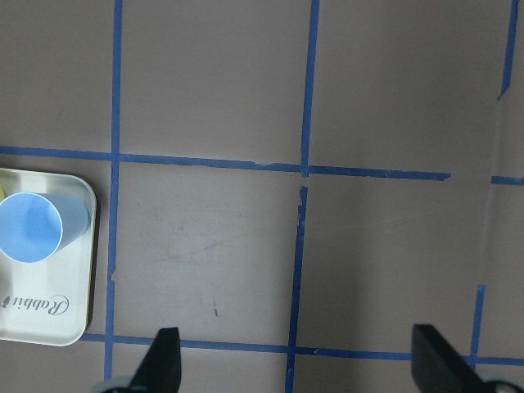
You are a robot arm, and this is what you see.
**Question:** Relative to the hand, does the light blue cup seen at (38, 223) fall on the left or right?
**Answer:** Left.

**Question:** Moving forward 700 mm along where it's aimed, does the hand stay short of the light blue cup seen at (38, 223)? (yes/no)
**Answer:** No.

